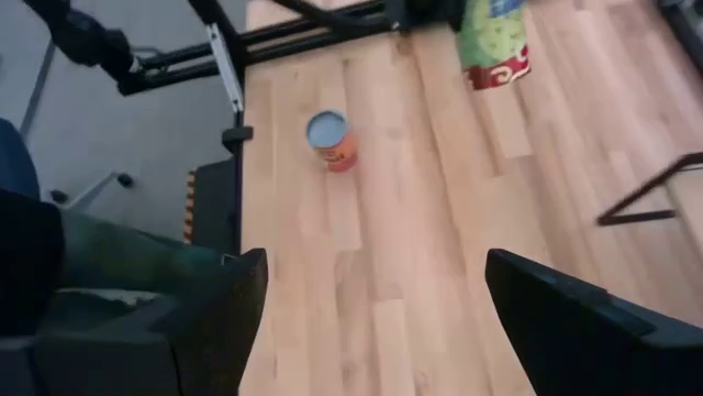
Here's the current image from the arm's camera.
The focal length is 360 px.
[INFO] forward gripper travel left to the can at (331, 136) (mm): 424
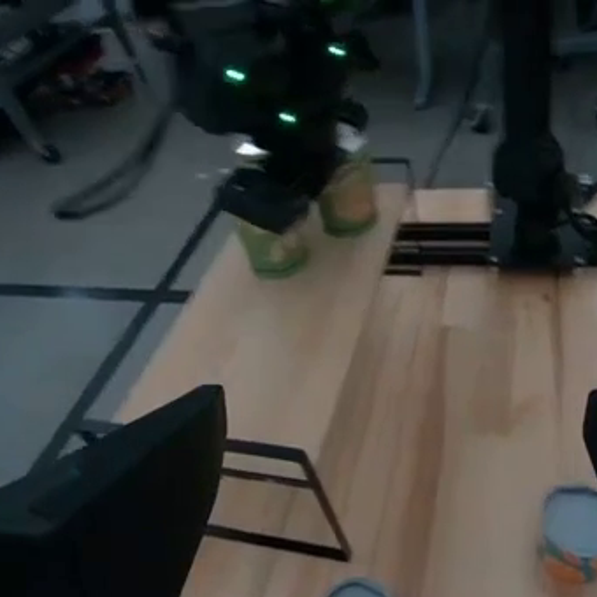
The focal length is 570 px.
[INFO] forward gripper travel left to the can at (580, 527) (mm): 283
